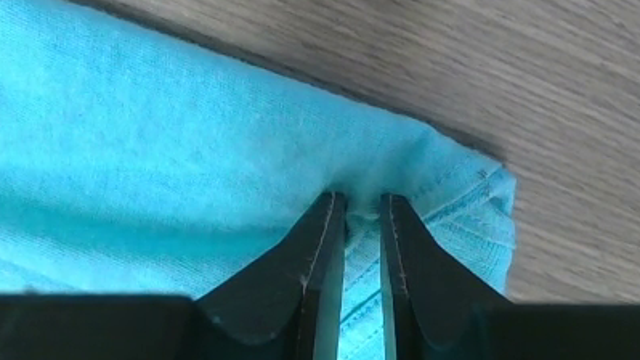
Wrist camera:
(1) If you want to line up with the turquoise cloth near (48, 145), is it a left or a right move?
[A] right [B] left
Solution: [B] left
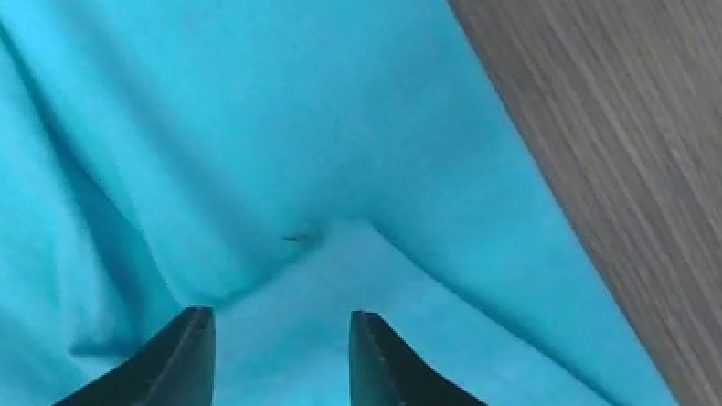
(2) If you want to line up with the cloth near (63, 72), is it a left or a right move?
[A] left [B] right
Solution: [A] left
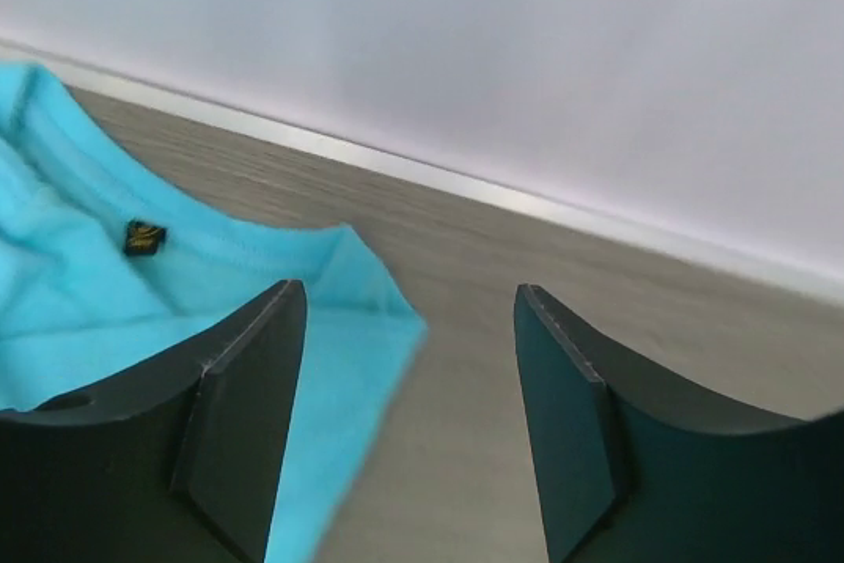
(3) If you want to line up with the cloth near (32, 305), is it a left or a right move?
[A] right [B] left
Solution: [B] left
